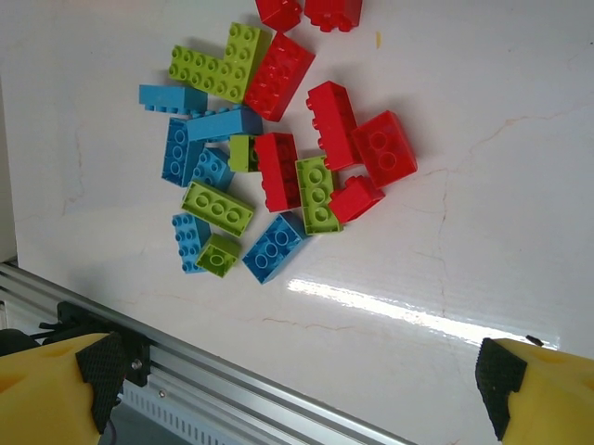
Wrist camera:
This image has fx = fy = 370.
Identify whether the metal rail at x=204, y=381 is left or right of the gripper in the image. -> Left
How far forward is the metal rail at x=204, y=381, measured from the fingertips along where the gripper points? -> 228 mm
